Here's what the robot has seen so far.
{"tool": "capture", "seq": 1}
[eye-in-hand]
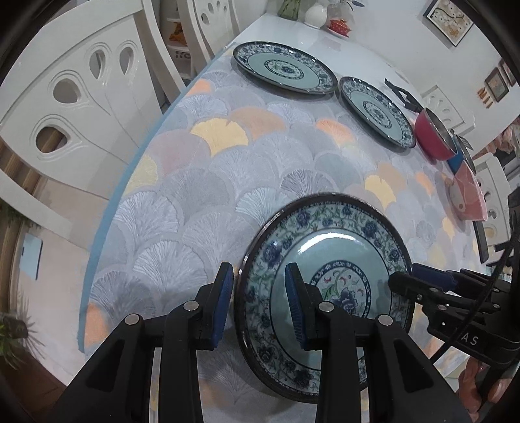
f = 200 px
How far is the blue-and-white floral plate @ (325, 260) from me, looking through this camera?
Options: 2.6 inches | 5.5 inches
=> 5.5 inches
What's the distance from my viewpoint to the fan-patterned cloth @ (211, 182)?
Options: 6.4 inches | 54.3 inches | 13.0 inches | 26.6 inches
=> 6.4 inches
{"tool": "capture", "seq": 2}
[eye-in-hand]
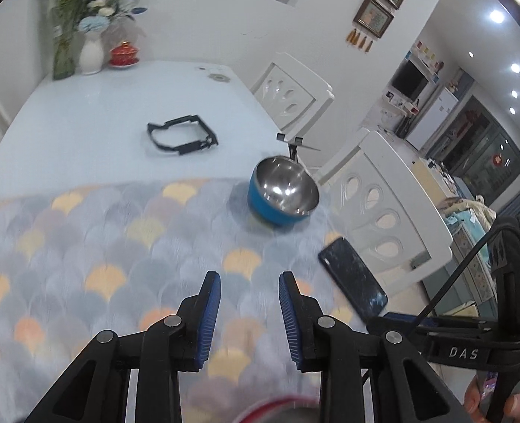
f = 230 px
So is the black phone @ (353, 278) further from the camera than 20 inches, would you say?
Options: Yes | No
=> No
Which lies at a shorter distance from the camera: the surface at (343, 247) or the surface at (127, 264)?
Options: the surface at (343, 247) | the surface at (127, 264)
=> the surface at (127, 264)
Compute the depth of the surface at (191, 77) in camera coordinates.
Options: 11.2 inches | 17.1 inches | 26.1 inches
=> 26.1 inches
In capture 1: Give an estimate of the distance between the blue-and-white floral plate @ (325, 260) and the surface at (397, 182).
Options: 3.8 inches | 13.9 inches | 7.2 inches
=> 7.2 inches
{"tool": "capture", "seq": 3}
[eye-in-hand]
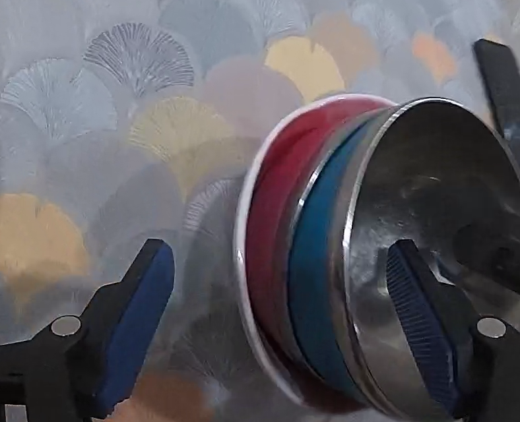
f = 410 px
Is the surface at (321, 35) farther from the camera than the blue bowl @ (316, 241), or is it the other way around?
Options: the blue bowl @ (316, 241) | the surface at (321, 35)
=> the surface at (321, 35)
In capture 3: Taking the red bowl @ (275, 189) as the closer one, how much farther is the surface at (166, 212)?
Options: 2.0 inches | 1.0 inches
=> 2.0 inches
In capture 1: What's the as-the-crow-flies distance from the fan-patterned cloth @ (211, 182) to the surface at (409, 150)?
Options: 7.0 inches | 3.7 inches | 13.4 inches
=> 13.4 inches
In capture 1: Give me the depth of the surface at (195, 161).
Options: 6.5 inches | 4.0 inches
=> 6.5 inches
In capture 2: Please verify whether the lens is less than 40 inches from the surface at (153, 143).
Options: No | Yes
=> Yes
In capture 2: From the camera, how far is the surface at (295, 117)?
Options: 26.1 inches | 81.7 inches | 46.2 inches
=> 26.1 inches
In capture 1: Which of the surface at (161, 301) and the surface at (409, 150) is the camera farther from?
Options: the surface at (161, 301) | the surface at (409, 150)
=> the surface at (409, 150)
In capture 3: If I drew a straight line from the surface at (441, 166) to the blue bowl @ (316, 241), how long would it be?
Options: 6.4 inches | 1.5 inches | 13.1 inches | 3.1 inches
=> 3.1 inches
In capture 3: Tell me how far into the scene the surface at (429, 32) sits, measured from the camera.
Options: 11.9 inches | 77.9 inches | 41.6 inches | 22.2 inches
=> 11.9 inches
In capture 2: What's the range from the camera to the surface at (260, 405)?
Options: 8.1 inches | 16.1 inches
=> 8.1 inches
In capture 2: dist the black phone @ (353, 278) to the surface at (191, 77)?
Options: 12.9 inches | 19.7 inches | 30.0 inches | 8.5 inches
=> 30.0 inches
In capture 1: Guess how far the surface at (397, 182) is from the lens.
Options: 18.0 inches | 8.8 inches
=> 8.8 inches
